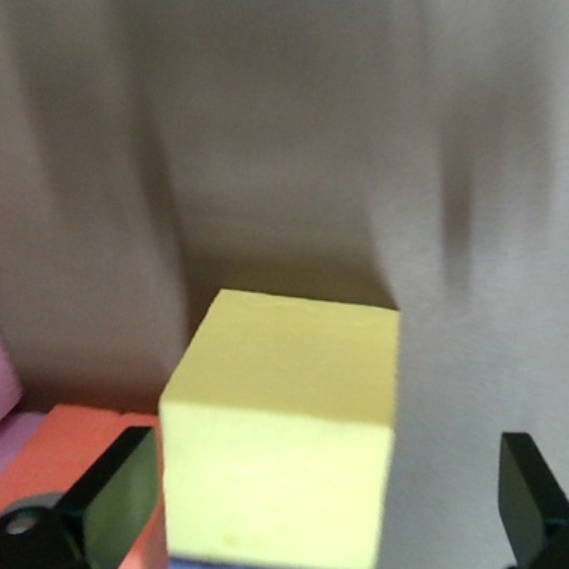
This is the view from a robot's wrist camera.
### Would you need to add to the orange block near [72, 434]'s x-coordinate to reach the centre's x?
yes

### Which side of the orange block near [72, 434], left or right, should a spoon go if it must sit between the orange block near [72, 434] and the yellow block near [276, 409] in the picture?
right

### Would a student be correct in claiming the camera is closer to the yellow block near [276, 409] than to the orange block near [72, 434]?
yes

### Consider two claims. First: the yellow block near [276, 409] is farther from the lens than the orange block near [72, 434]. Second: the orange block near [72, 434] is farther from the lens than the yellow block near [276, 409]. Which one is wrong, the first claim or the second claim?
the first claim

